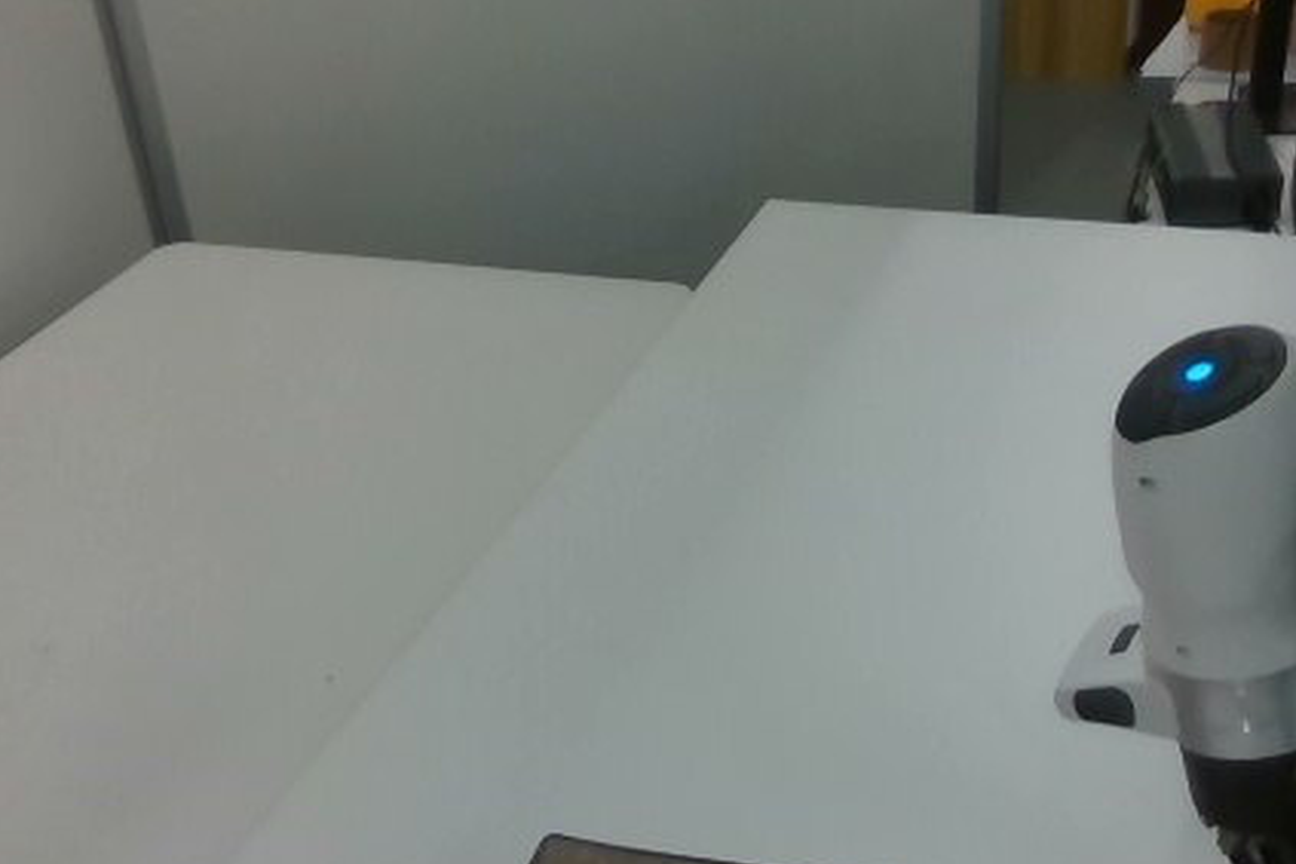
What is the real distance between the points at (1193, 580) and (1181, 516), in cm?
3.2
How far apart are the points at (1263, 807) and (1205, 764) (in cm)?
3.3
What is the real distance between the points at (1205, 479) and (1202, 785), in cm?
18.5
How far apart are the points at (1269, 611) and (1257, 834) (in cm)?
13.3
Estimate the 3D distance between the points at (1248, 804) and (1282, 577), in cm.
13.2
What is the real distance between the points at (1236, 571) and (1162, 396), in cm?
7.9
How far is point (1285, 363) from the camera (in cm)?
75.5
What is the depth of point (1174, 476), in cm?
76.1
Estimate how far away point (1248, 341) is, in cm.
77.0
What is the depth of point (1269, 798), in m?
0.861
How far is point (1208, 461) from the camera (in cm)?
75.2
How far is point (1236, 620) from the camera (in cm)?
79.7
